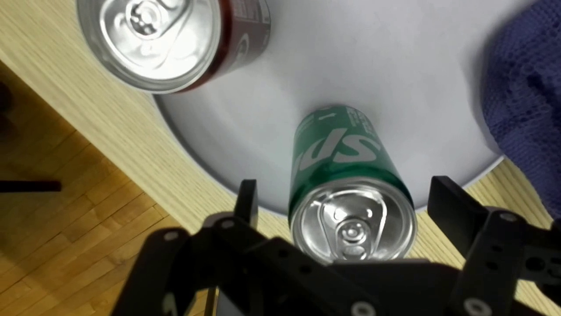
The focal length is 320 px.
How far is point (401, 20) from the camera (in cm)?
20.1
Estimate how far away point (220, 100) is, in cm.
22.9
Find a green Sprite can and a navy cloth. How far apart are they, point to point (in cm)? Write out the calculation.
Green Sprite can: at (351, 212), depth ≈ 13.5 cm
Navy cloth: at (523, 80), depth ≈ 18.1 cm
Offset across the image ≈ 12.6 cm
Depth offset = 18.1 - 13.5 = 4.6 cm
Total distance = √(offset across the image² + depth offset²) = √(12.6² + 4.6²) = 13.4 cm
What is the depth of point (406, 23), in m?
0.202
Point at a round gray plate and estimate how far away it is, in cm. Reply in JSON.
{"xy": [382, 56], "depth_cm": 21.0}
